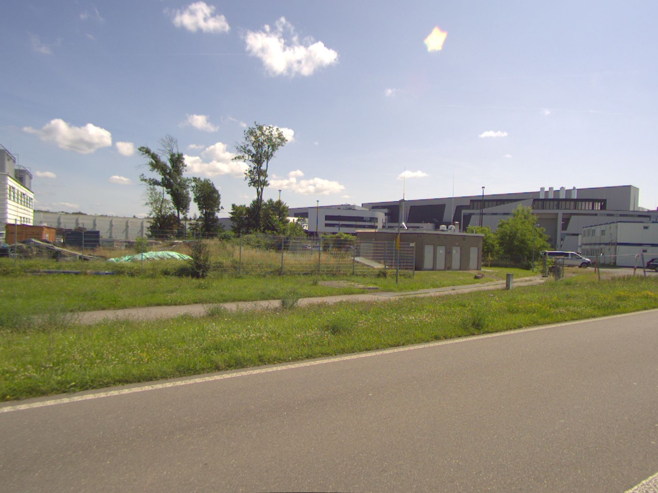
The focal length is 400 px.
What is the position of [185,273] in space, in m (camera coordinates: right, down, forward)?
(-7.35, 1.32, 20.28)

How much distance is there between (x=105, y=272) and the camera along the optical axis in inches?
717

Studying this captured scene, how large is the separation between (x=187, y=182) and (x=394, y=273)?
54653mm

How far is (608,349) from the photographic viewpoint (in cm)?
655

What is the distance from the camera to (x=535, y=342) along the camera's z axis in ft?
22.5

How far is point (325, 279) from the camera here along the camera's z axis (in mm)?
23157

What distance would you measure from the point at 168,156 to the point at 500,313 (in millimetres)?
70697

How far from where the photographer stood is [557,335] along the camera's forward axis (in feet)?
24.6

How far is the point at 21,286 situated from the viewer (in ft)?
45.7

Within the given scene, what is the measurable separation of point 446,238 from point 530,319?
28954 mm

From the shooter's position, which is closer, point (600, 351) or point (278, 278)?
point (600, 351)

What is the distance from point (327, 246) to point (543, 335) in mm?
30893

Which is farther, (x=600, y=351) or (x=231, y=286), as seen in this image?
(x=231, y=286)

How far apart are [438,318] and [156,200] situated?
7717 cm

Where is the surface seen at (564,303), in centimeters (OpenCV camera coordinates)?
(589, 138, 1050)

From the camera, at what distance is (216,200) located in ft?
250

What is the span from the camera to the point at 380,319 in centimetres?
811

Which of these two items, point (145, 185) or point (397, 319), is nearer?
point (397, 319)

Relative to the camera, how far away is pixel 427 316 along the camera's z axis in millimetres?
8419

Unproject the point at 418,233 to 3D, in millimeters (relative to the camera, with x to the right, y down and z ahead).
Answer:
(7712, -1080, 35585)

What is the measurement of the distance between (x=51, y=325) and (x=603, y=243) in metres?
65.6

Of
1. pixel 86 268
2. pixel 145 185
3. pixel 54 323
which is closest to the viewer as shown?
pixel 54 323

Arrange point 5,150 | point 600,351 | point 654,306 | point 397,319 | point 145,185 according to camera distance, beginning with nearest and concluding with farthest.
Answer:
point 600,351 < point 397,319 < point 654,306 < point 5,150 < point 145,185
